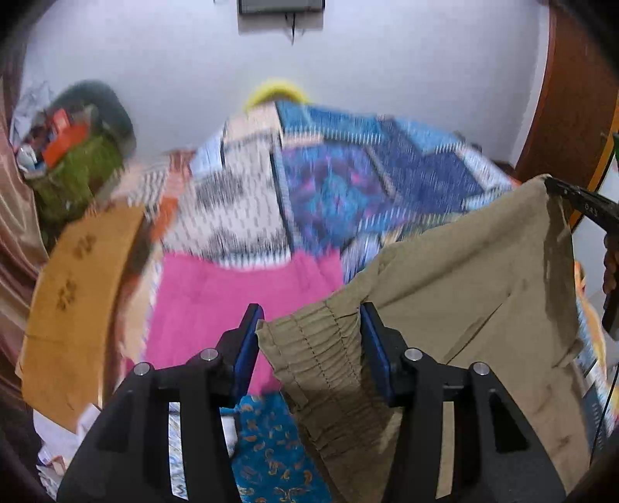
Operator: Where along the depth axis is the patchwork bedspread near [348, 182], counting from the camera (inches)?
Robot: Close to 15.8 inches.
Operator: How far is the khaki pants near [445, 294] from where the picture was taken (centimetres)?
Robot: Estimated at 14.4 centimetres.
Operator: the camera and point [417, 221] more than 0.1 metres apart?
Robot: Yep
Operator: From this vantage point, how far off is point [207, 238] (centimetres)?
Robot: Around 34.0 centimetres.
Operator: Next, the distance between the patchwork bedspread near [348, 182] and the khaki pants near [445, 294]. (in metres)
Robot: My estimate is 0.298 metres.
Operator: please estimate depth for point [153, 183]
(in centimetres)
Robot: 56.8 centimetres, roughly.
